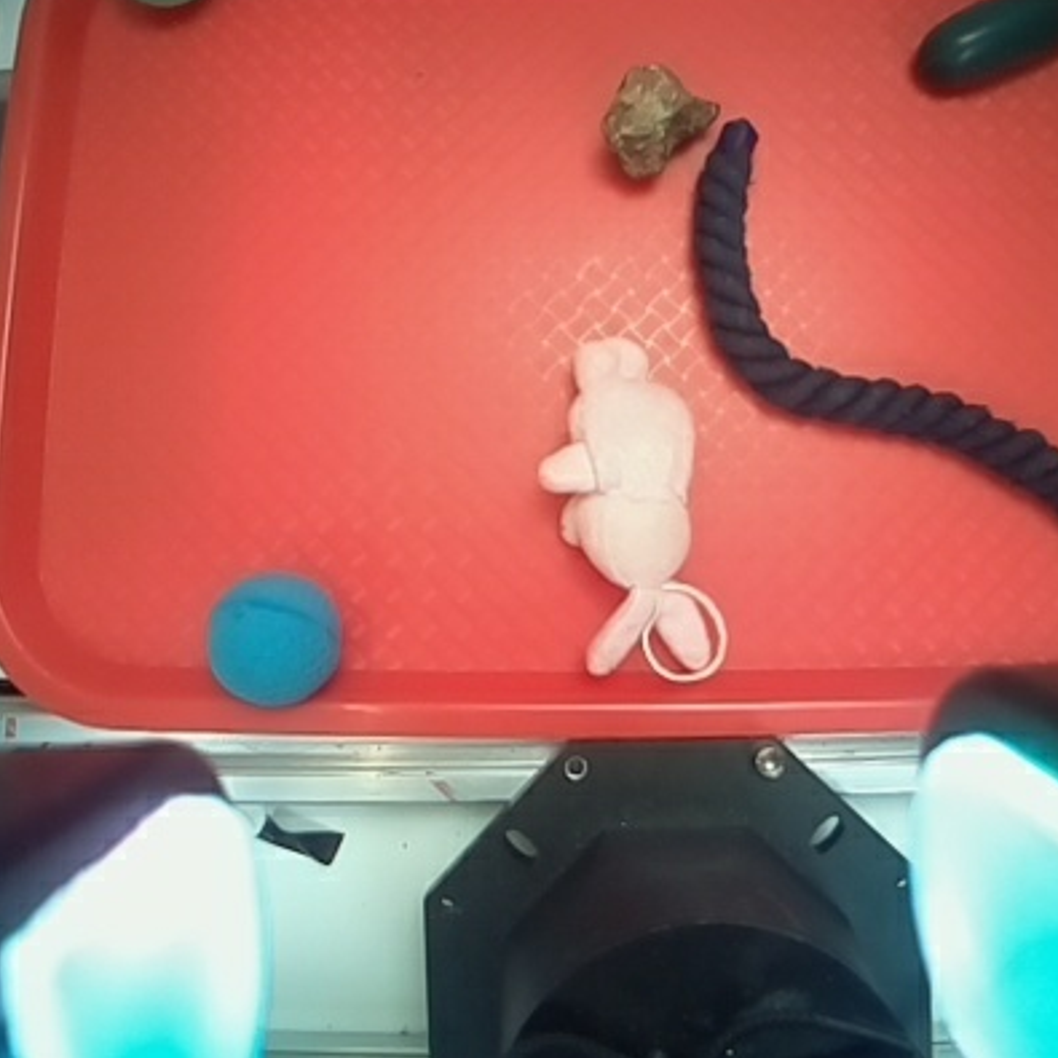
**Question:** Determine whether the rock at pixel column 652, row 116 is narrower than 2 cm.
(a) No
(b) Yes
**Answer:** a

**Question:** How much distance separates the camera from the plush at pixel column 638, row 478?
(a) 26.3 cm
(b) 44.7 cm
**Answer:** a

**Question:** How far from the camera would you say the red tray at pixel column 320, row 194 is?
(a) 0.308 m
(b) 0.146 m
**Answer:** a

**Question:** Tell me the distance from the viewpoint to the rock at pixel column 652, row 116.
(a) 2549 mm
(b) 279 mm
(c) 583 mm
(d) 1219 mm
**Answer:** b

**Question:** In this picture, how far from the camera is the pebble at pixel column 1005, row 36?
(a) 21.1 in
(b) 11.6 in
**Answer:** b

